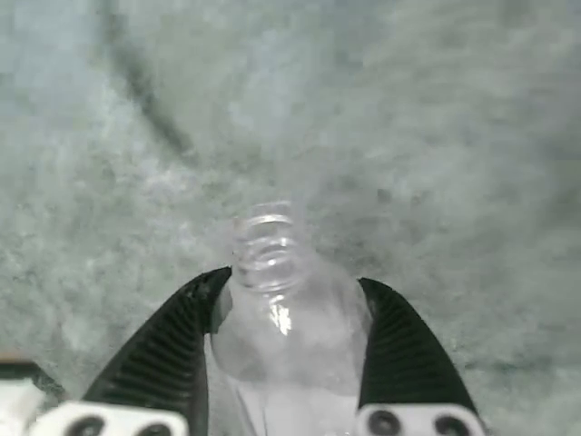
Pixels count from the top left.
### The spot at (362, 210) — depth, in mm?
119 mm

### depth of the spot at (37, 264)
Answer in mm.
135 mm

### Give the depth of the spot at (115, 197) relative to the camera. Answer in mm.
123 mm

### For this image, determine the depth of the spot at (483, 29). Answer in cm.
9.7 cm

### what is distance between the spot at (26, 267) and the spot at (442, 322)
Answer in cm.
13.9 cm

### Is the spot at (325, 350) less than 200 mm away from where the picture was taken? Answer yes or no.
yes

